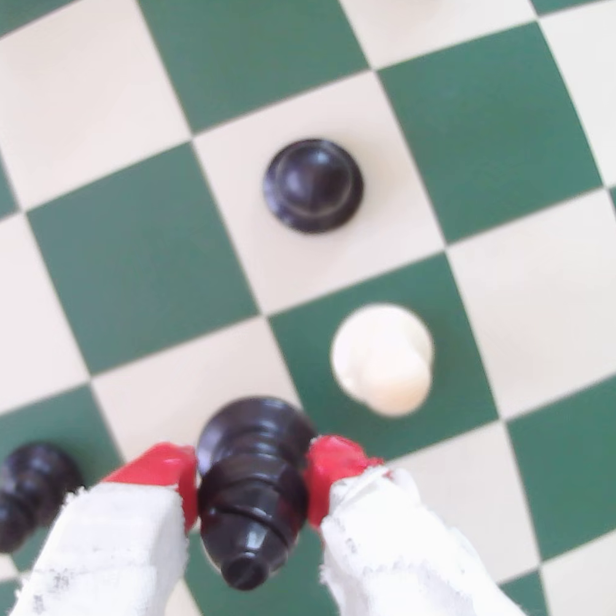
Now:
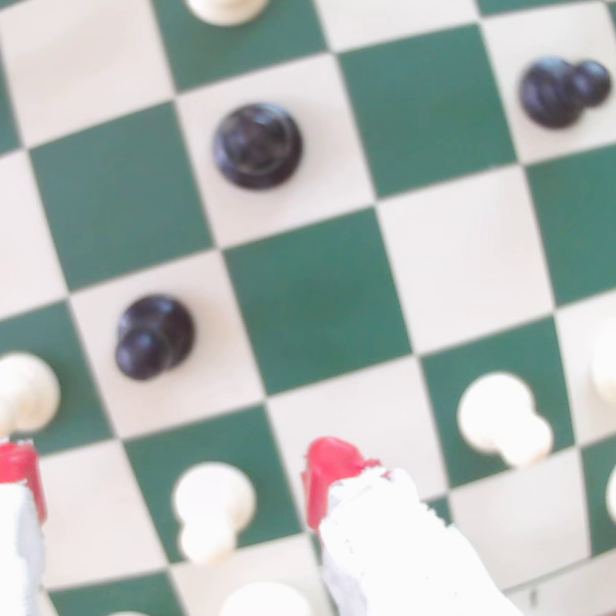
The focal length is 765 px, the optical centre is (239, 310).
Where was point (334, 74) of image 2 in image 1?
[507, 451]
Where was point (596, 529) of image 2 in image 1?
out of view
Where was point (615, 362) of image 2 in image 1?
out of view
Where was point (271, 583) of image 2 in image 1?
out of view
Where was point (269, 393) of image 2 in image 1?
out of view
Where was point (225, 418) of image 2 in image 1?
out of view
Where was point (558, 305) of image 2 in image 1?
out of view
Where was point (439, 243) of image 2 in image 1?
[594, 594]
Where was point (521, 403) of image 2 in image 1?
out of view
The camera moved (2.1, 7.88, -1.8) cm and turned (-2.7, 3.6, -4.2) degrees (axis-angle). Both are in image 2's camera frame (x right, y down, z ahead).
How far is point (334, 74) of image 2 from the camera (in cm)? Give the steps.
Same point in image 1: (507, 451)
Lens distortion: too large to triangulate
Estimated depth ≈ 16.4 cm
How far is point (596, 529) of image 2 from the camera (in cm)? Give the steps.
Same point in image 1: out of view, so can't triangulate
Estimated depth ≈ 17.8 cm
